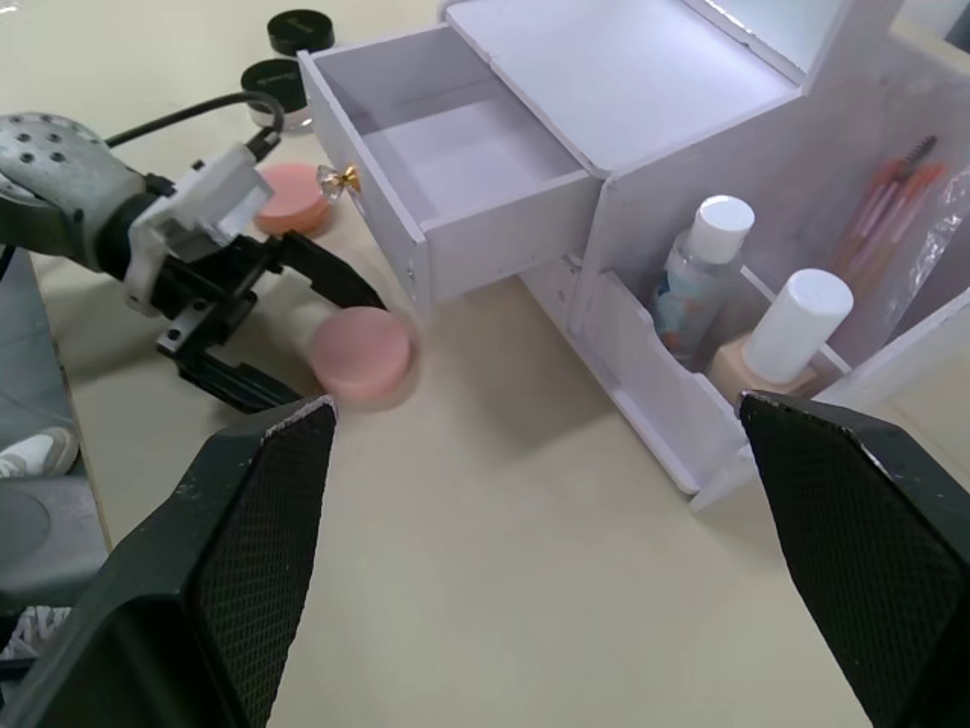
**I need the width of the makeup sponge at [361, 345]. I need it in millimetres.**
54 millimetres.

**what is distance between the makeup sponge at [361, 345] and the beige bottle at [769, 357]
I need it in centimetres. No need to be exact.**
20 centimetres.

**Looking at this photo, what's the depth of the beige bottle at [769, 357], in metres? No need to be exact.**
0.24 metres.

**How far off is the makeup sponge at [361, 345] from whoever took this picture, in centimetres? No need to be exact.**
33 centimetres.

